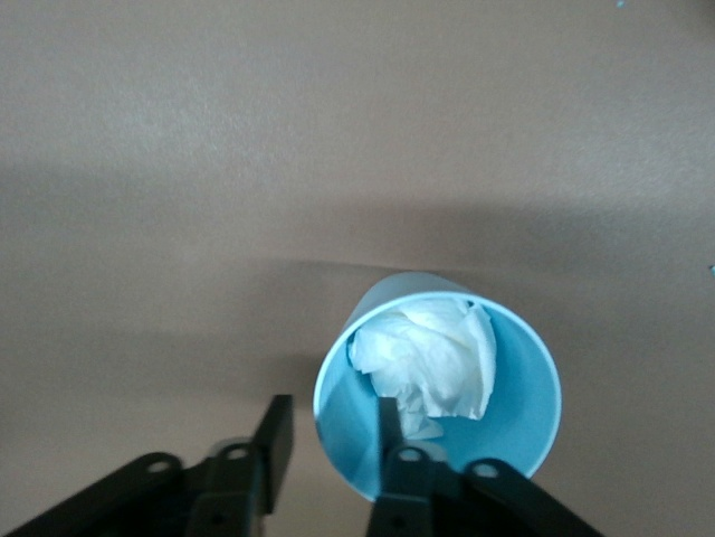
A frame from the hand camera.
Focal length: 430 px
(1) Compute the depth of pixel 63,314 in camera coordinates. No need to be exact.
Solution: I'd estimate 0.21 metres.
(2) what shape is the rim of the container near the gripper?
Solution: The rim is round.
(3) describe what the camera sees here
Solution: A black two-fingered gripper is over a light blue cup with a crumpled white wad in it, on a plain brownish-grey surface.
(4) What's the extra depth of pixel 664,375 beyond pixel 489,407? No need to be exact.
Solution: Something like 0.04 metres.
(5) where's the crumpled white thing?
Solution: inside the blue cup
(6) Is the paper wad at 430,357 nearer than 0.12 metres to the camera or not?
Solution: no
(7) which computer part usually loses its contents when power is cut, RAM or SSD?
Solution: RAM
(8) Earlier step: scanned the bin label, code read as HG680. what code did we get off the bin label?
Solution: HG680
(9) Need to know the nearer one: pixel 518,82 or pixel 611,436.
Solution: That would be pixel 518,82.
